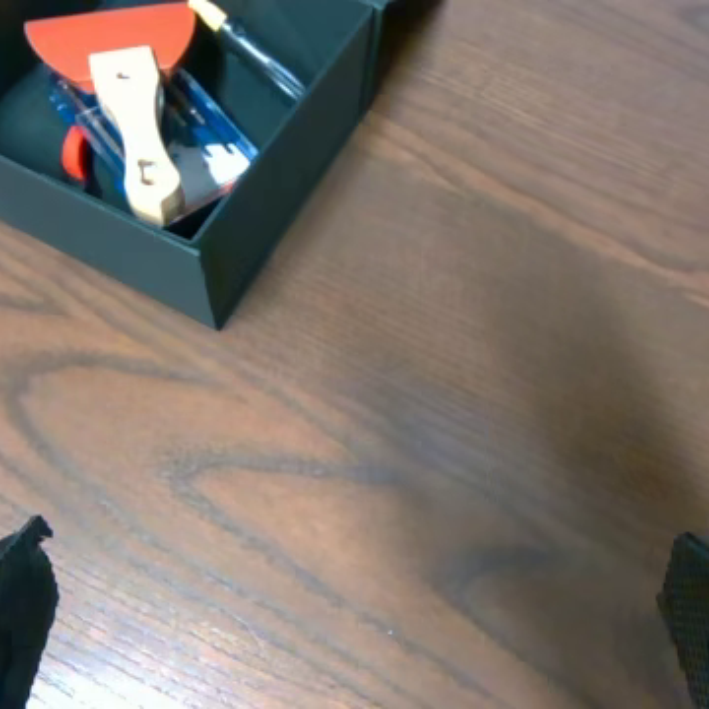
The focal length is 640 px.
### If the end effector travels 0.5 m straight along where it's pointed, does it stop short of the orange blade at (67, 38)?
No

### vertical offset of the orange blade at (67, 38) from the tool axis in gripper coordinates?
0.083 m up

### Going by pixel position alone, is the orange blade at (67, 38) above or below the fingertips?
Above

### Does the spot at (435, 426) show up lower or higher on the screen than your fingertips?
Higher

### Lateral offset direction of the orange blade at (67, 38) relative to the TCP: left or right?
Left

